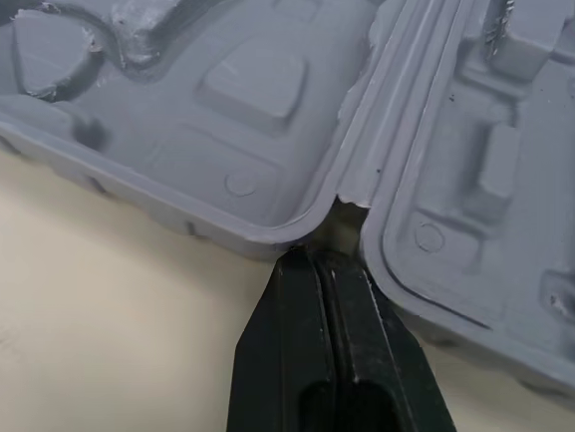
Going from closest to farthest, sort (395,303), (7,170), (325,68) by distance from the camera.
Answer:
(395,303) < (7,170) < (325,68)

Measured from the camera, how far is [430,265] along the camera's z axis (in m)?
0.088

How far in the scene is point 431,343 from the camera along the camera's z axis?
0.086 meters

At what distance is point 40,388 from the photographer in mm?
85

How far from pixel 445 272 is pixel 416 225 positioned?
0.012 meters

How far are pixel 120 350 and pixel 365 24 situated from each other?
12.5 centimetres

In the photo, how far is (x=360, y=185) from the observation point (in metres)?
0.088

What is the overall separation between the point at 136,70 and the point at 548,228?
0.122 m

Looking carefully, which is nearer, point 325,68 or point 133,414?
point 133,414

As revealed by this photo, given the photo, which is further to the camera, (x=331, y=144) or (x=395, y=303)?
(x=331, y=144)

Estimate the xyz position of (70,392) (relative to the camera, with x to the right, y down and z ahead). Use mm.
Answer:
(-48, 39, 85)

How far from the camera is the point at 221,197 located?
0.329 feet

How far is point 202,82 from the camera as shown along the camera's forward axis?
0.373 ft

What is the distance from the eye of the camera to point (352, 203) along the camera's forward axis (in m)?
0.086

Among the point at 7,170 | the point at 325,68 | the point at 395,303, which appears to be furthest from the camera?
the point at 325,68

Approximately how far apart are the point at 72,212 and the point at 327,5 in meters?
0.107

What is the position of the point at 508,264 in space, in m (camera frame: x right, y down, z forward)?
(0.055, 0.012, 0.097)

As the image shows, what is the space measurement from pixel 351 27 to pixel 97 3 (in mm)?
81

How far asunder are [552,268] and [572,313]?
1.2cm

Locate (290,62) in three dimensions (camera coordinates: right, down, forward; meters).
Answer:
(0.001, -0.047, 0.120)

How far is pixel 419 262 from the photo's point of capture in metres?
0.087

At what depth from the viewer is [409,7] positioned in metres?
0.118
